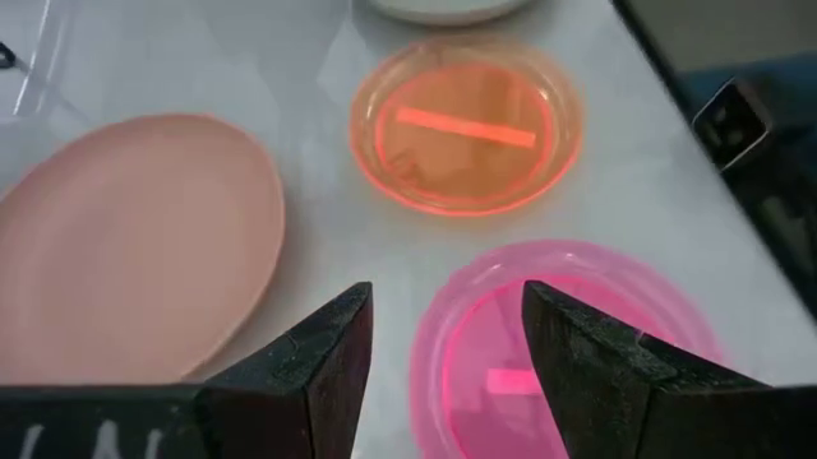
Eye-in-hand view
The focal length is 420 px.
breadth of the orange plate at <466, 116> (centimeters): 16
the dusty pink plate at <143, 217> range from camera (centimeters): 28
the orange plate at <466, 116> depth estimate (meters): 0.30
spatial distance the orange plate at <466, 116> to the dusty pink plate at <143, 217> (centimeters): 24
